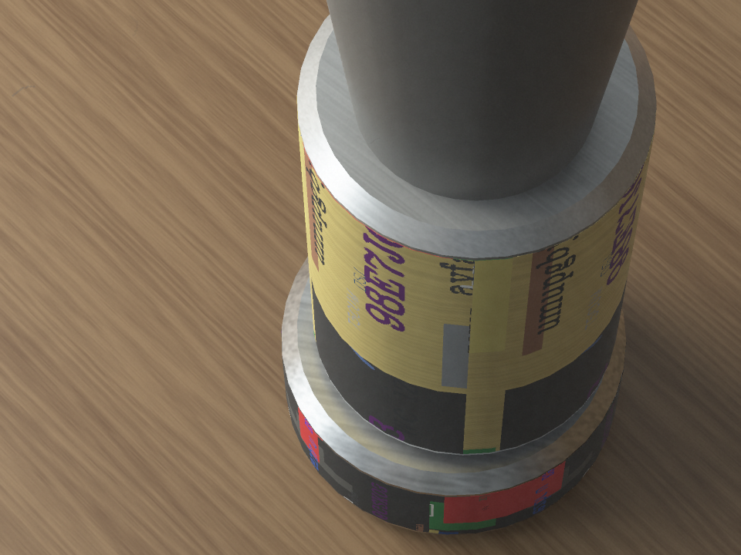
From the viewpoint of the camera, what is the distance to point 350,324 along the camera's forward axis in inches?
20.85

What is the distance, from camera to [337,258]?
0.506 meters

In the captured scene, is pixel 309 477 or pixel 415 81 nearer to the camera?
pixel 415 81

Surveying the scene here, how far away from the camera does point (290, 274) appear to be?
633 mm

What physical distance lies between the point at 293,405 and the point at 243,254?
0.200 feet

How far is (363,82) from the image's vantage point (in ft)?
1.475

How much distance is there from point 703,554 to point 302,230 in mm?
137

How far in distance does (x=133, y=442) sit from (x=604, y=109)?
0.182m

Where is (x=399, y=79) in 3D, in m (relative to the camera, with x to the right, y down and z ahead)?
(0.005, -0.036, 0.434)

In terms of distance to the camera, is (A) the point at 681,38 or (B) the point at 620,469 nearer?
(B) the point at 620,469

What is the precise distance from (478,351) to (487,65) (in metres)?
0.110

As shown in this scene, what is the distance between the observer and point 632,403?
61.5 cm

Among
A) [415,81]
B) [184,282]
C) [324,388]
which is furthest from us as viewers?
[184,282]

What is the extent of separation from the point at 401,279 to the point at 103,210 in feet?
0.560

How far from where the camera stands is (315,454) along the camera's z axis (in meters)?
0.593

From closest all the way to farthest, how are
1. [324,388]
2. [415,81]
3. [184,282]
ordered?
1. [415,81]
2. [324,388]
3. [184,282]

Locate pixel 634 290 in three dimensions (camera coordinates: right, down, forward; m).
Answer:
(0.069, 0.004, 0.629)

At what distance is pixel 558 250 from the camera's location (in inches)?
18.92

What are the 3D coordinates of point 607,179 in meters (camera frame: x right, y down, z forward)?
(0.047, -0.020, 0.479)

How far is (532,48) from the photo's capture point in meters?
0.415

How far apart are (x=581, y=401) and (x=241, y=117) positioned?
142mm

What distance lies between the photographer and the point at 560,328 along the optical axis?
0.516m
